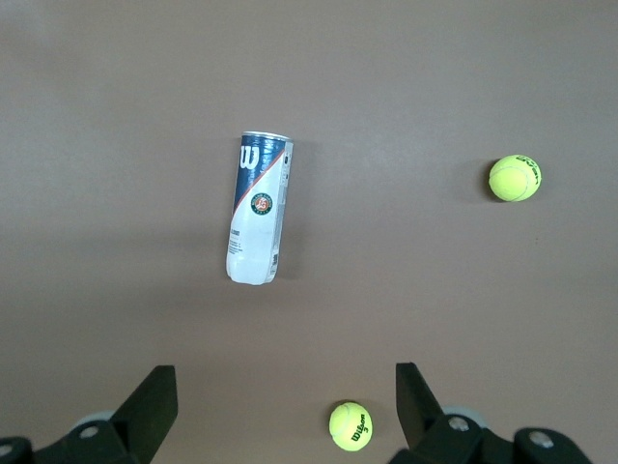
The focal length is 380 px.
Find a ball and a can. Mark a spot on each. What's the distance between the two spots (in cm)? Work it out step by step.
Ball: at (516, 178), depth: about 50.9 cm
Can: at (265, 159), depth: about 50.5 cm
Gap in the image plane: about 34.4 cm
Depth gap = 50.9 - 50.5 = 0.4 cm
Distance = sqrt(gap in the image plane^2 + depth gap^2) = sqrt(34.4^2 + 0.4^2) = 34.4 cm
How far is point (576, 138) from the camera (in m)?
0.556
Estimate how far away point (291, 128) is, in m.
0.561
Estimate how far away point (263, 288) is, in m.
0.596
